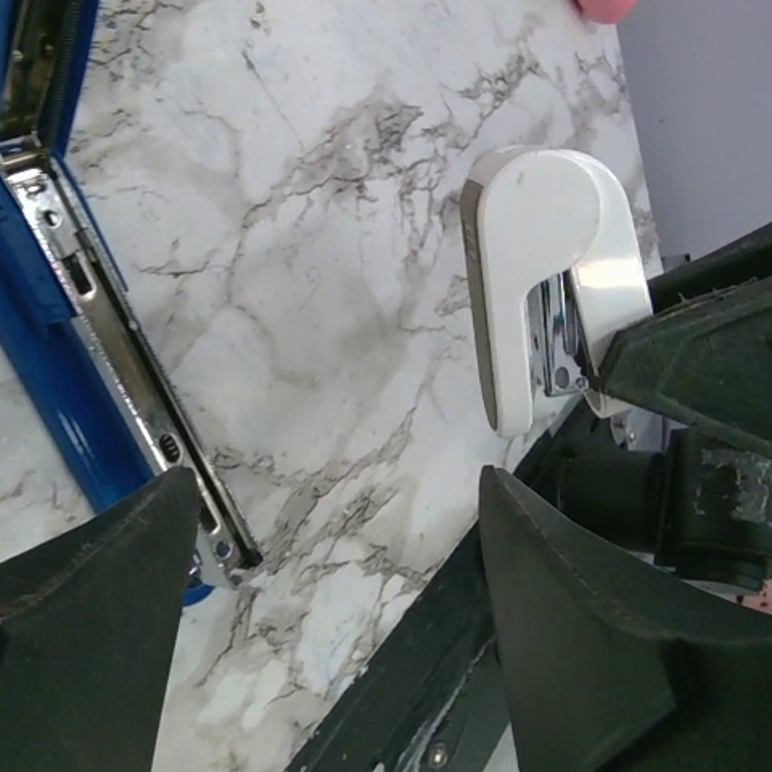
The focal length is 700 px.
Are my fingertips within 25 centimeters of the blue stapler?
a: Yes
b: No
a
